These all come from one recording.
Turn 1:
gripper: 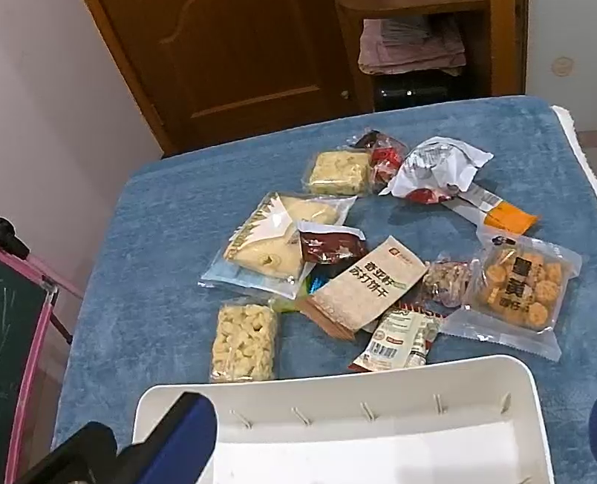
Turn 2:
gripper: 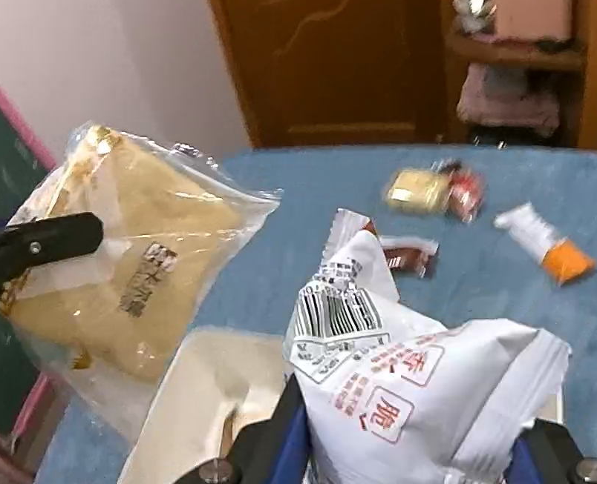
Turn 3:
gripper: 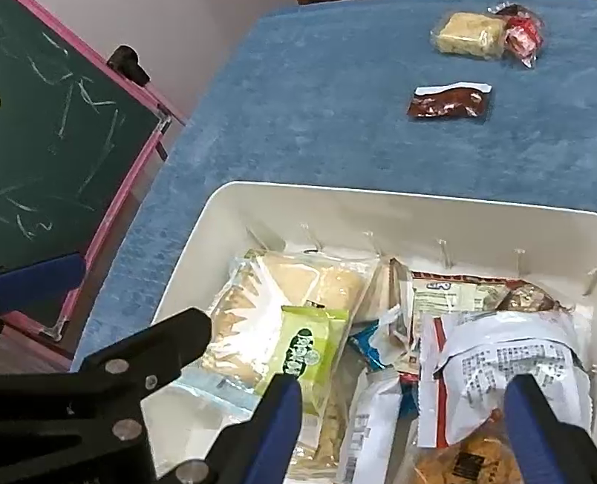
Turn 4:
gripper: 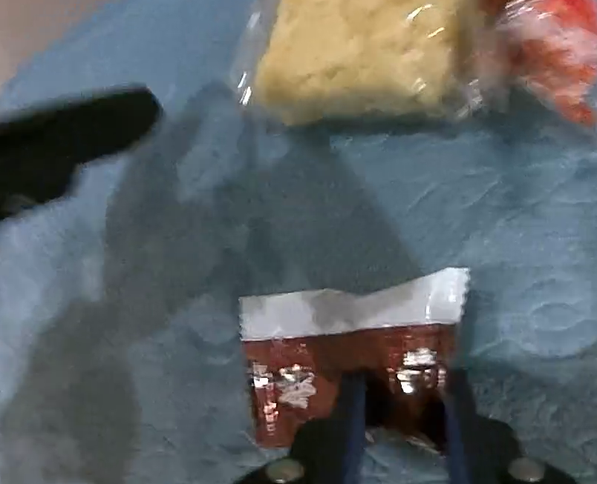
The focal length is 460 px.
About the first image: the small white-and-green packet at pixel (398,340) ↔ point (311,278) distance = 0.119 m
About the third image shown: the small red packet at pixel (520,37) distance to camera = 0.417 m
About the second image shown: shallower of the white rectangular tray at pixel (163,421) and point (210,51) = the white rectangular tray at pixel (163,421)
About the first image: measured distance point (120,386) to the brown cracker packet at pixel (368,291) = 0.307 m
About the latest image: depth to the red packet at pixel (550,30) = 0.093 m
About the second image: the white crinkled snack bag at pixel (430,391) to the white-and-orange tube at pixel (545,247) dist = 0.433 m
